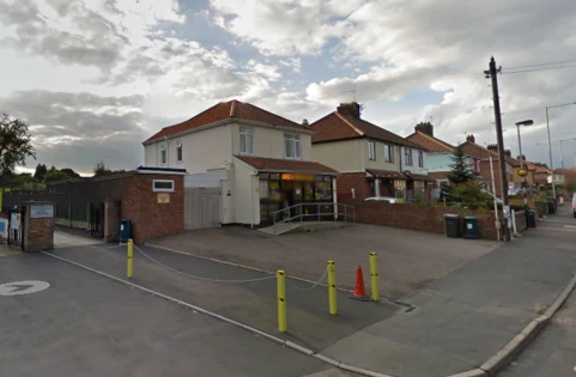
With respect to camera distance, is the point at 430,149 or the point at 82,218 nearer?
the point at 82,218

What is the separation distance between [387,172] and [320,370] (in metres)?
24.3

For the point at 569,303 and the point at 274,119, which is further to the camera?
the point at 274,119

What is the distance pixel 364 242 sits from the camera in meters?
15.2

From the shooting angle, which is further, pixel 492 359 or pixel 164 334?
pixel 164 334

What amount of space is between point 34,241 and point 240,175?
9495 mm

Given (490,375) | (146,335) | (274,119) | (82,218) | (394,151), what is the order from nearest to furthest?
1. (490,375)
2. (146,335)
3. (82,218)
4. (274,119)
5. (394,151)

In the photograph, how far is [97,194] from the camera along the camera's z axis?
17.9 m

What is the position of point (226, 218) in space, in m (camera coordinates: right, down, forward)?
(-3.31, 1.66, 18.95)

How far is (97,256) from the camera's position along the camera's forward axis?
40.4ft

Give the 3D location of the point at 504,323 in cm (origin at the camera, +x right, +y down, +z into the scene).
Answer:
(380, 237, 587)

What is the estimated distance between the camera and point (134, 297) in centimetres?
764

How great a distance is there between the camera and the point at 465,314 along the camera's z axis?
21.1ft

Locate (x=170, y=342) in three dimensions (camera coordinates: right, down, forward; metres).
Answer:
(-1.81, 2.39, 5.25)

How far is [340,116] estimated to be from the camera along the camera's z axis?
30.6 metres

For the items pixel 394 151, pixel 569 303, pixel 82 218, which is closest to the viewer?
pixel 569 303

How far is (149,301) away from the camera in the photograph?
737 cm

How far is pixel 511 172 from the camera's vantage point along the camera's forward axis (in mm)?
55592

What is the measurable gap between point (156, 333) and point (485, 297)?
6.84 metres

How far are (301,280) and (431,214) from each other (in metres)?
12.8

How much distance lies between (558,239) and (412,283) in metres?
12.8

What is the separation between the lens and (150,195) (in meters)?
15.9

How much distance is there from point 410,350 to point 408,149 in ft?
98.2
